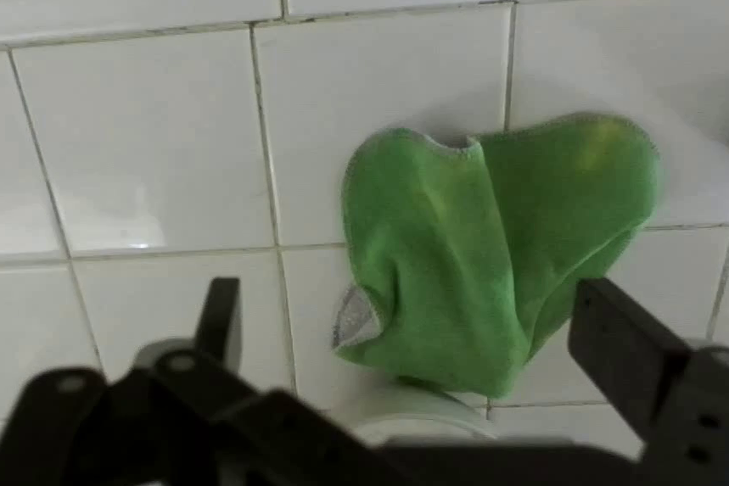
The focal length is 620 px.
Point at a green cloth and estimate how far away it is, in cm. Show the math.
Position in the image: (496, 220)
Edges: (348, 245), (615, 259)
Apparent span = √((615 - 348)² + (259 - 245)²) = 267 px
Physical span ≈ 12.5 cm
Distance from the camera = focal length · physical span / apparent span = 620 · 12.5 / 267 = 29.0 cm
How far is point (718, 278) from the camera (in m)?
0.310
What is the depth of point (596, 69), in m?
0.268
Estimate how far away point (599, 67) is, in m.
0.267
